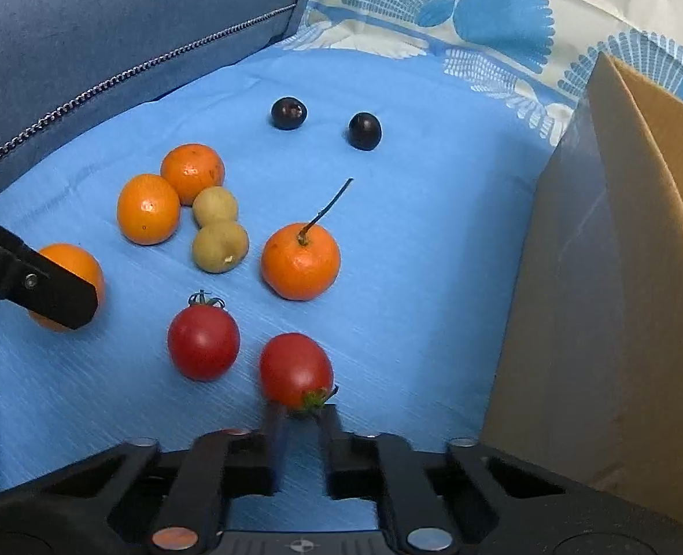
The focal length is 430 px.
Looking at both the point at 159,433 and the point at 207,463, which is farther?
the point at 159,433

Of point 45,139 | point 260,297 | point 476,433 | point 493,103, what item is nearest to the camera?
point 476,433

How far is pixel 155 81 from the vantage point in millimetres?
328

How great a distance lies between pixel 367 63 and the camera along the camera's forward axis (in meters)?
0.415

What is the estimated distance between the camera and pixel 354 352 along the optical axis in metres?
0.204

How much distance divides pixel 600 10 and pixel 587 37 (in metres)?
0.046

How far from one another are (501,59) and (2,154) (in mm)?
540

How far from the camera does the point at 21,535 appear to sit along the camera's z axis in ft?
0.133

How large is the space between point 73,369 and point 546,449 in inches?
7.66

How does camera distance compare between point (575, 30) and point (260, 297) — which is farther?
point (575, 30)

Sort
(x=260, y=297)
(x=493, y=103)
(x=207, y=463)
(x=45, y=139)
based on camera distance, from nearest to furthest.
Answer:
(x=207, y=463) < (x=260, y=297) < (x=45, y=139) < (x=493, y=103)

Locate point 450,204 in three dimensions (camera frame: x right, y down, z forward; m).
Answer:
(0.078, -0.053, 0.298)

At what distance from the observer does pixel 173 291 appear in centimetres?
20.5

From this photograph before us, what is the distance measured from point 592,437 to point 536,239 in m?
0.179

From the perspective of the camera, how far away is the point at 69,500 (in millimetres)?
54

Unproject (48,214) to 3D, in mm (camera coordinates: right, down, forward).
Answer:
(-169, -40, 210)

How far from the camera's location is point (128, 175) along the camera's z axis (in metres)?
0.255

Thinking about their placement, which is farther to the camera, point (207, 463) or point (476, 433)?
point (476, 433)

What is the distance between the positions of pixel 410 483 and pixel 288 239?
148mm

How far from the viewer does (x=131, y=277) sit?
20.5cm

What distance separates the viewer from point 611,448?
0.287 feet

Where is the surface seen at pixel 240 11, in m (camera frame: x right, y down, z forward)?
(-0.098, -0.284, 0.386)

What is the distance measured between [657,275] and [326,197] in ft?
0.682
